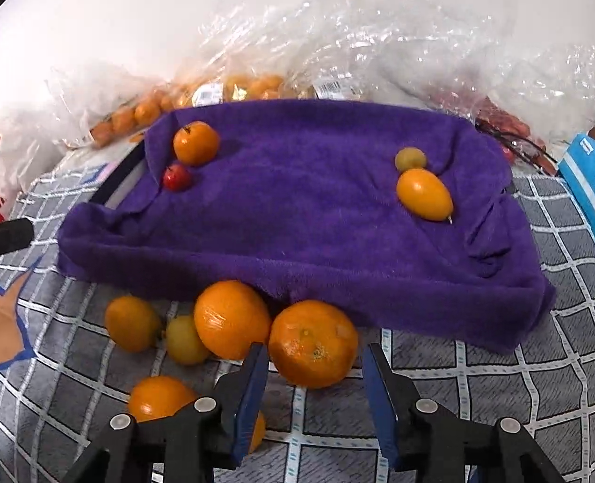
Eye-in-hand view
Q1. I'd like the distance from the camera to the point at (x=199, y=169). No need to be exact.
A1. 25 cm.

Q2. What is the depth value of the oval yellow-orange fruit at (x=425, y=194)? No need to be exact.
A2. 18 cm.

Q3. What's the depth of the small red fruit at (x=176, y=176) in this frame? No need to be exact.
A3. 23 cm.

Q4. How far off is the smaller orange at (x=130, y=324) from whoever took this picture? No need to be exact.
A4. 13 cm.

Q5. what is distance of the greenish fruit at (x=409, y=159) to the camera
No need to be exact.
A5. 21 cm.

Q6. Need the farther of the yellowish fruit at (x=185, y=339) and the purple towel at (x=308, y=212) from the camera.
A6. The purple towel.

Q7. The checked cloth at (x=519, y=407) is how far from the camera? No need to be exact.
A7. 10 cm.

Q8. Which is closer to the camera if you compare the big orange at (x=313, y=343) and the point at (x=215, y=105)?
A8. The big orange at (x=313, y=343).

